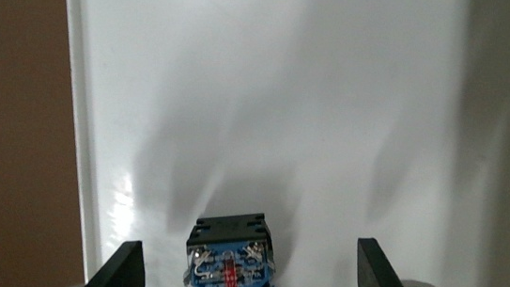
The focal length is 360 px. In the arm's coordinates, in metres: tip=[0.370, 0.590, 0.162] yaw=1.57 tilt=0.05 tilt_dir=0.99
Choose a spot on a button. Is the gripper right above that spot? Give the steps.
Button: at (230, 270)
Going straight down, the gripper lands at: (250, 246)
Error right in the picture ~ -0.008 m
Error up in the picture ~ -0.001 m
Picture right, in the arm's axes = (cos(yaw), sin(yaw)) = (cos(1.57), sin(1.57)) = (0.001, 1.000)
Picture up, in the arm's axes = (-sin(yaw), cos(yaw)) = (-1.000, 0.001)
Move = error right * picture right + error up * picture up = -0.008 * (0.001, 1.000) + (-0.001) * (-1.000, 0.001) = (0.001, -0.008) m
Goal = tip + move = (0.370, 0.590) + (0.001, -0.008) = (0.371, 0.582) m
Length of the move = sqrt(0.001**2 + (-0.008)**2) = 0.008 m
Lined up (within 0.02 m)? 0.008 < 0.02, so yes
